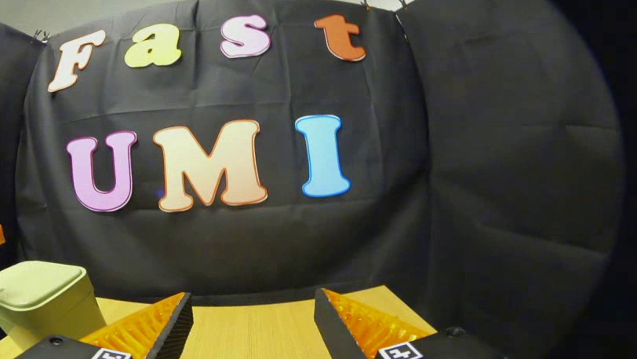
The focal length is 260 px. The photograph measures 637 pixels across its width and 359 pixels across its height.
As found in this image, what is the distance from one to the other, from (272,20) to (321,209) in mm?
929

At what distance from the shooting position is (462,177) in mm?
891

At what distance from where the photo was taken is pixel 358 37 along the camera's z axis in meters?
1.05

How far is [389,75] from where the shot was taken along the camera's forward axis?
1025 mm

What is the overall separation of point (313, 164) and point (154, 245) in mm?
633

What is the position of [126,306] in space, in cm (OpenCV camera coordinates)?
(-57.1, 45.2, 54.2)

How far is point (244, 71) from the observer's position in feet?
2.83

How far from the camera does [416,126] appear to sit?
3.402 feet

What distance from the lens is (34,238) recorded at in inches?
20.60

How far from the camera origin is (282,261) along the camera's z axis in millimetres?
836

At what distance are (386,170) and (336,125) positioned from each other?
26.4 cm

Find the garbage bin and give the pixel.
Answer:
(41, 302)

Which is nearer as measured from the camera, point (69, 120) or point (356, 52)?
point (69, 120)

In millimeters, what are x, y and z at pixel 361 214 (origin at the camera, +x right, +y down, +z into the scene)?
(158, 135, 920)

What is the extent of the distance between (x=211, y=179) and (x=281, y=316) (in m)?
0.53

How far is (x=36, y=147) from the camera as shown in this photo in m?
0.54

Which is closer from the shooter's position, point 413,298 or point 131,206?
point 131,206

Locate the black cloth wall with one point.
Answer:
(495, 169)

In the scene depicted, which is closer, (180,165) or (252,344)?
(252,344)
